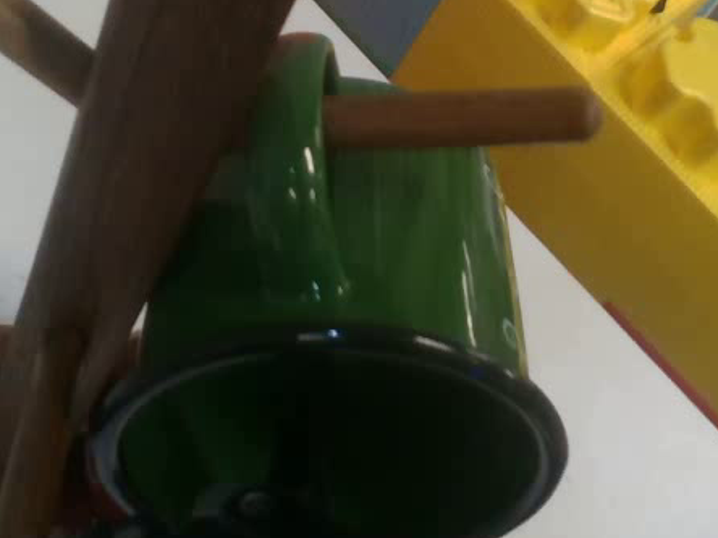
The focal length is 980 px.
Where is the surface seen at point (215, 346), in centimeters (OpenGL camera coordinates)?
(-2.5, -1.4, -17.1)

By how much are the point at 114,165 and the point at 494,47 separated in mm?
820

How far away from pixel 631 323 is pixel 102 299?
2.758ft

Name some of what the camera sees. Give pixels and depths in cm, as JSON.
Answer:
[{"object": "wooden mug tree", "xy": [157, 136], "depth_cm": 16.1}, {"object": "shiny dark green mug", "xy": [345, 348], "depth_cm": 17.0}, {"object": "big yellow plastic building blocks", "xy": [686, 136], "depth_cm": 88.3}]

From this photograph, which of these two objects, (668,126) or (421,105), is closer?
(421,105)

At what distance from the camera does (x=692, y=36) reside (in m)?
0.91

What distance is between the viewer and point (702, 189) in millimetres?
878

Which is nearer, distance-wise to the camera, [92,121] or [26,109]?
[92,121]

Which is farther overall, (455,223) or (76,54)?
(455,223)

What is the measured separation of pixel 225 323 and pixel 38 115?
13.29 inches

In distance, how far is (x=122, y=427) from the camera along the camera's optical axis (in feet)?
0.62

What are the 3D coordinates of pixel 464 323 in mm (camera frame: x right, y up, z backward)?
(20, -10, -182)

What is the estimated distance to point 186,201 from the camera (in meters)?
0.17

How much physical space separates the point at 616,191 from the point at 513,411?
2.537 feet

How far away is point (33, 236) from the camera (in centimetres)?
44.6

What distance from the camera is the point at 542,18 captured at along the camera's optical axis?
3.031 feet

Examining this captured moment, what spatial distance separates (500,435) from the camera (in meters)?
0.20

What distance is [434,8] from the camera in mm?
976
